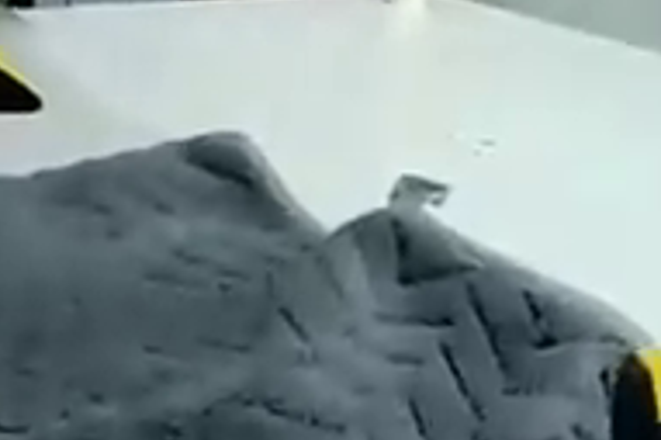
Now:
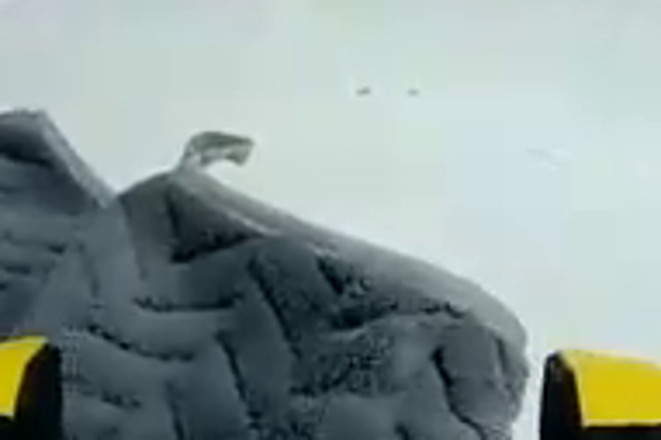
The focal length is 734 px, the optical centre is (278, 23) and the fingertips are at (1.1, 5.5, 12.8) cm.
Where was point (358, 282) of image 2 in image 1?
[553, 311]
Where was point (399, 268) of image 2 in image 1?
[583, 303]
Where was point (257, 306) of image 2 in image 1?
[473, 326]
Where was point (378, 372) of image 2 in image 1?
[564, 384]
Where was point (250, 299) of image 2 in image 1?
[467, 320]
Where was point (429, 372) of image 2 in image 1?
[597, 386]
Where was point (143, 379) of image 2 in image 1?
[383, 377]
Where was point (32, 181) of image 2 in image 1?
[228, 196]
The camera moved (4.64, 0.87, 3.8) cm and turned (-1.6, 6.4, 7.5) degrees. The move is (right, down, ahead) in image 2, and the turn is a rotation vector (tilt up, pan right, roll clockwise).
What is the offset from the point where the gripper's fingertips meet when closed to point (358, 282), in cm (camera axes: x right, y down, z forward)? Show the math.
In image 1: (553, 311)
Lens distortion: too large to triangulate
Depth by eye ~ 15.2 cm
Right of the camera ~ 1.7 cm
Down from the camera ~ 5.6 cm
From the fingertips = (right, down, depth) - fingertips = (1.7, 5.6, 15.2) - (1.1, 5.5, 12.8) = (0.6, 0.1, 2.4) cm
Is that point where the fingertips would close? no
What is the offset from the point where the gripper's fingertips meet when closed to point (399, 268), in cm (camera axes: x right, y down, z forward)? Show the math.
In image 1: (583, 303)
Lens distortion: too large to triangulate
Depth by eye ~ 15.4 cm
Right of the camera ~ 2.7 cm
Down from the camera ~ 5.4 cm
From the fingertips = (right, down, depth) - fingertips = (2.7, 5.4, 15.4) - (1.1, 5.5, 12.8) = (1.6, -0.1, 2.6) cm
Is that point where the fingertips would close? no
